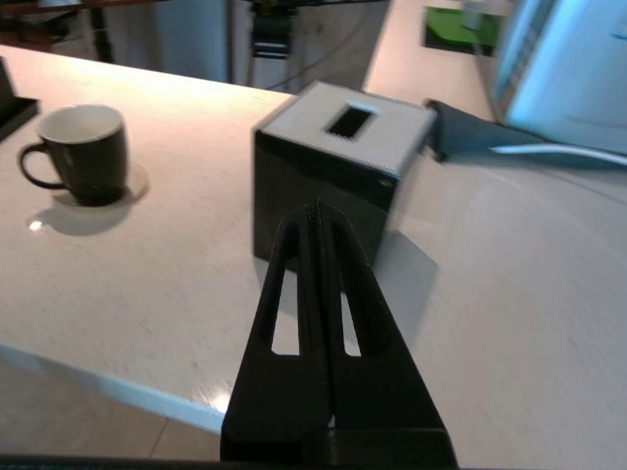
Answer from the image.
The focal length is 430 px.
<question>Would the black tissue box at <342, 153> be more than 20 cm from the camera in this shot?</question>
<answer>yes</answer>
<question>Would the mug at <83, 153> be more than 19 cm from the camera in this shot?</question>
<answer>yes</answer>
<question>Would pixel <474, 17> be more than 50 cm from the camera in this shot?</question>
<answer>yes</answer>
